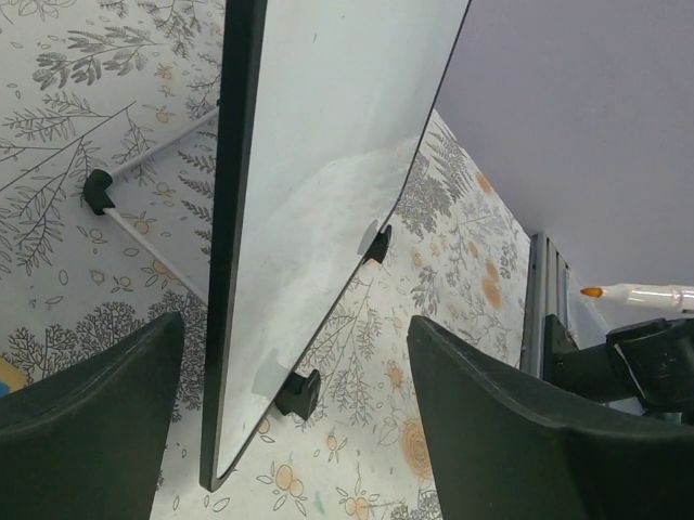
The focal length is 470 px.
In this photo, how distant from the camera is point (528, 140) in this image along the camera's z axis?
29.24 inches

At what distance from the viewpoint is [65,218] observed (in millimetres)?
217

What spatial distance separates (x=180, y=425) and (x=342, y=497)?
0.361 ft

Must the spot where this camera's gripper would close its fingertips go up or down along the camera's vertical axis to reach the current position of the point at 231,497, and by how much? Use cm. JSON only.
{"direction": "down", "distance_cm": 9.5}

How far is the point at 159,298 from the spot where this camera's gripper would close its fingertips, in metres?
0.12

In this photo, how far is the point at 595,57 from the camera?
662 mm

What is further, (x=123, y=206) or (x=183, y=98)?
(x=183, y=98)

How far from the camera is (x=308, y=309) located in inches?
8.94

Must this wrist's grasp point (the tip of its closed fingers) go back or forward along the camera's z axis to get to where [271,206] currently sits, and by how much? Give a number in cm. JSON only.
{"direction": "back", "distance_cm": 2.8}

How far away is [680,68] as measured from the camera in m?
0.64

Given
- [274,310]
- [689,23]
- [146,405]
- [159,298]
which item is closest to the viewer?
[146,405]

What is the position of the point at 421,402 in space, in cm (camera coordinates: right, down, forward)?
(2.1, 4.1, 13.4)

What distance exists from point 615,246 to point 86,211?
0.79 meters

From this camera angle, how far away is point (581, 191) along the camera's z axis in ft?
2.49

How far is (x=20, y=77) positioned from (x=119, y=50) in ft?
0.25

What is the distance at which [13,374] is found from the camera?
0.17 m

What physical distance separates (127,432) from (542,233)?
32.11 inches

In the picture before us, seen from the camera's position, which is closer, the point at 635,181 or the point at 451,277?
the point at 451,277

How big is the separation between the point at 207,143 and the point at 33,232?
0.459 ft

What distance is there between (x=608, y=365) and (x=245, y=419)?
46.5 centimetres

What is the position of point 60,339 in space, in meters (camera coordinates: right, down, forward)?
(-0.126, 0.035, 0.192)

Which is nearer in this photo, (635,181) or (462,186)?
(462,186)

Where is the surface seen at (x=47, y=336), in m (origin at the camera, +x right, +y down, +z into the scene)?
(-0.129, 0.033, 0.189)

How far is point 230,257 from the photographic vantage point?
107mm

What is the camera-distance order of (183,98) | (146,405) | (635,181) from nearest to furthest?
(146,405) → (183,98) → (635,181)

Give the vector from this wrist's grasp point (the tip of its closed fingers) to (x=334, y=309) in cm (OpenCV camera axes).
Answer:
(0.7, 1.3, 16.4)

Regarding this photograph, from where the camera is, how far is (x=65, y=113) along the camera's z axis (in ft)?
0.80
